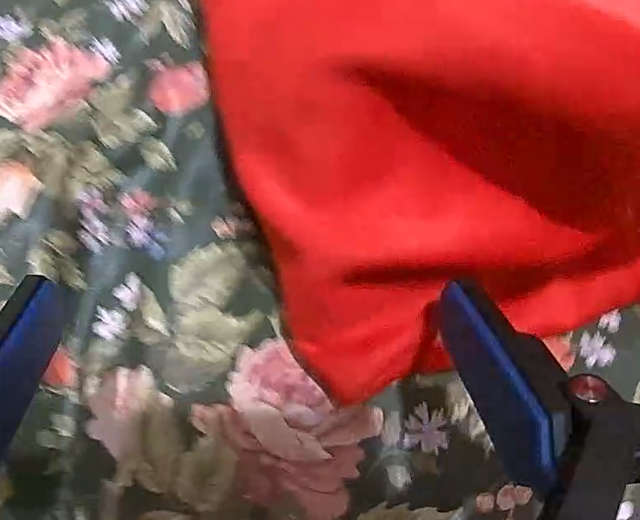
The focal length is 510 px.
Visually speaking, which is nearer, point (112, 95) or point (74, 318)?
point (74, 318)

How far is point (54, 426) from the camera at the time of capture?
0.168 meters

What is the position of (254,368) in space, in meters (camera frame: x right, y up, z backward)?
(-0.020, -0.035, -0.161)

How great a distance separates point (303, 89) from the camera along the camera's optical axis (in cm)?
13.8

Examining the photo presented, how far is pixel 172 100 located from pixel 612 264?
0.648ft

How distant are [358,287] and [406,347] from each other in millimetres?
23

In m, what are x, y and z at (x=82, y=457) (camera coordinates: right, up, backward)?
(-0.082, -0.076, -0.164)

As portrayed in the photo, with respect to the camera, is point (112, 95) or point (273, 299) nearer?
point (273, 299)

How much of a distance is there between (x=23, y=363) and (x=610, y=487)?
0.338 feet

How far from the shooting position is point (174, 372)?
0.541 feet

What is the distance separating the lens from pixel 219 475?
0.484 ft

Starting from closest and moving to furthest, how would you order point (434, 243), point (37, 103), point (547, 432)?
point (547, 432) < point (434, 243) < point (37, 103)

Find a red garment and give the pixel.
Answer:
(482, 75)

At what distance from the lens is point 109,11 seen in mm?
243

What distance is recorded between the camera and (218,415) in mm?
156

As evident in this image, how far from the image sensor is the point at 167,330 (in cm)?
17.1

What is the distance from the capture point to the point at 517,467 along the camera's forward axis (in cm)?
8.0

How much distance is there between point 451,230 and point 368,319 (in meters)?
0.033
